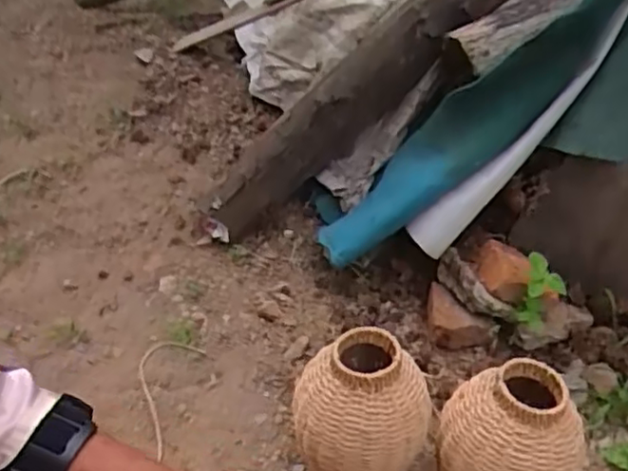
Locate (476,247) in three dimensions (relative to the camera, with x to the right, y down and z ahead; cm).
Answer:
(30.2, 2.2, 120.6)

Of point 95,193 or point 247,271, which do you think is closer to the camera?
point 247,271

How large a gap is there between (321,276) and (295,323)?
152mm

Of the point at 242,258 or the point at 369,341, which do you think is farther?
the point at 242,258

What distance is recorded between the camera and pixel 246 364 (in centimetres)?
112.0

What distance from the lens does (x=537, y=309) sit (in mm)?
1174

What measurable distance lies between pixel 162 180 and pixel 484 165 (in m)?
0.817

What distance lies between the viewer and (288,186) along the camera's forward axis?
1.356 metres

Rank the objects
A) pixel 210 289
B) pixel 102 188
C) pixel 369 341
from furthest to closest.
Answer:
pixel 102 188 → pixel 210 289 → pixel 369 341

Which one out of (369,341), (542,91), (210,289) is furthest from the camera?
(210,289)

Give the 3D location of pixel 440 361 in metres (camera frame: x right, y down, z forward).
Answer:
(0.225, 0.225, 1.162)

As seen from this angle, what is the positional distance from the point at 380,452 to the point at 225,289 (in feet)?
1.886

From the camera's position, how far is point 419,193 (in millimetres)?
1144

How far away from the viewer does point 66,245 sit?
1.346m

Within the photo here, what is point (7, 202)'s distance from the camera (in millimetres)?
1500

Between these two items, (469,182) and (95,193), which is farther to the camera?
(95,193)

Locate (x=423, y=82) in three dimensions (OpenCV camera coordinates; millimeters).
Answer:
(203, -285, 1211)

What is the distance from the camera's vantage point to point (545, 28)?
1.071 m

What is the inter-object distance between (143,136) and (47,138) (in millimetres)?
256

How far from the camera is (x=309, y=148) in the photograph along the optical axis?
1.223 meters

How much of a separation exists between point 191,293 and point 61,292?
0.753ft

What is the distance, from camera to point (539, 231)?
1254mm

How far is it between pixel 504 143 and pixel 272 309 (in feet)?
1.713
